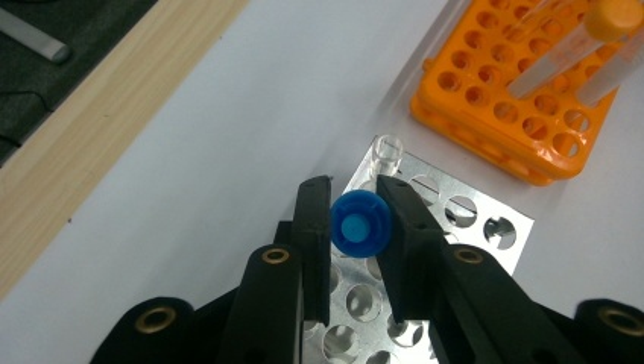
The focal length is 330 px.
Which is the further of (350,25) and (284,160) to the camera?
(350,25)

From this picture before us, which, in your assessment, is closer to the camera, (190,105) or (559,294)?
(559,294)

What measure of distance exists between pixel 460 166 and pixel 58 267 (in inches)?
12.63

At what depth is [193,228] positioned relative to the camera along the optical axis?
25.2 centimetres

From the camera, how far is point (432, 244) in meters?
0.077

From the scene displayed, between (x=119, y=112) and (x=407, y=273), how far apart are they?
32.0cm

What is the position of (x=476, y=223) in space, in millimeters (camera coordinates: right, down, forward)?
(86, 23, 181)

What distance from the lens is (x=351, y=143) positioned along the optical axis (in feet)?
0.901

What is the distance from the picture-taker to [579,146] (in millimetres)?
224

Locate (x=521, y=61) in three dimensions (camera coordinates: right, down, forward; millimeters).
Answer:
(151, -90, 246)

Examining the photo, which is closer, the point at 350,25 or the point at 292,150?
the point at 292,150

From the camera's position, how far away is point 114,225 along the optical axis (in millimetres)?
252

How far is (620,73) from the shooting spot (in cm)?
20.2

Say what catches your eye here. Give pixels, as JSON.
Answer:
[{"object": "uncapped clear tube", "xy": [391, 149]}]

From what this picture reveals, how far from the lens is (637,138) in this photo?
280 millimetres

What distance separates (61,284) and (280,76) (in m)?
0.235

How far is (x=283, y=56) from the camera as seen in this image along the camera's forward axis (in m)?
0.299

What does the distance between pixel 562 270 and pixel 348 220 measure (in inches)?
9.56
